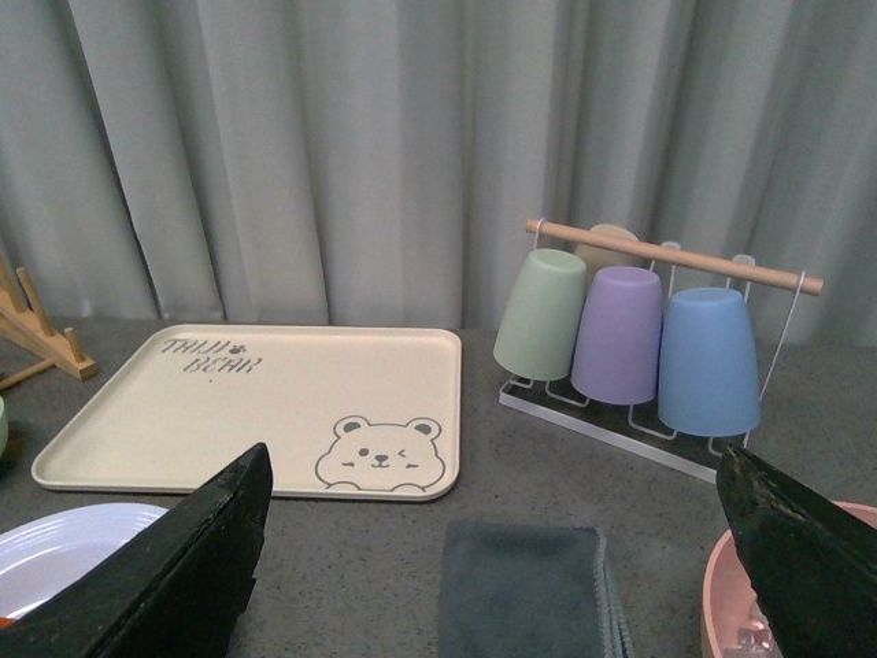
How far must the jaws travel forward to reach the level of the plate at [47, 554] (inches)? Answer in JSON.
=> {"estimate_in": 7.0}
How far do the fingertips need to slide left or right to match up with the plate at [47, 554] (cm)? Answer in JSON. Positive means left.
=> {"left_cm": 28.8}
